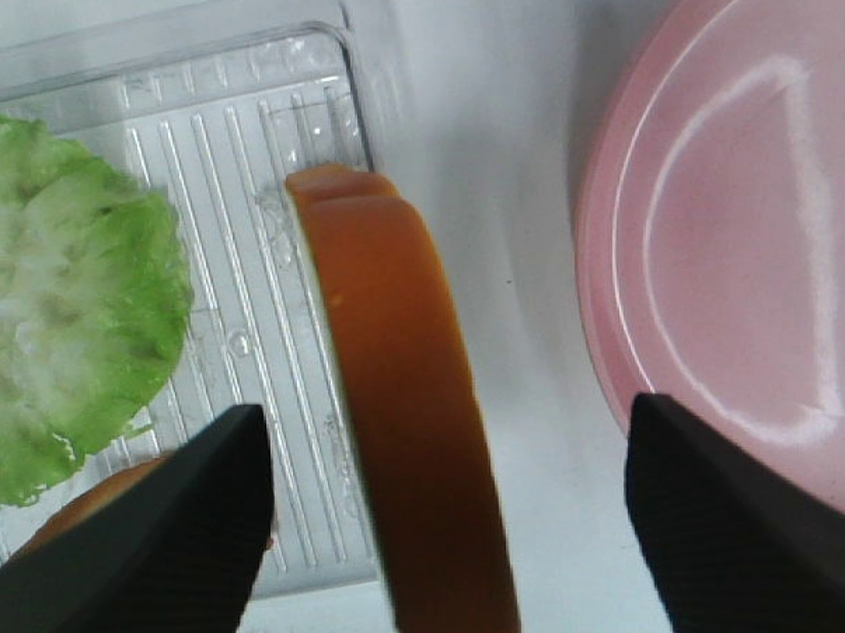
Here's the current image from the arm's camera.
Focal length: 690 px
Operator: Moving right, would the gripper be retreating from the pink plate @ (736, 220)? Yes or no?
Robot: No.
Operator: Which way do you shift the gripper sideways to widen the gap between it and the lettuce @ (91, 268)?
Robot: Right.
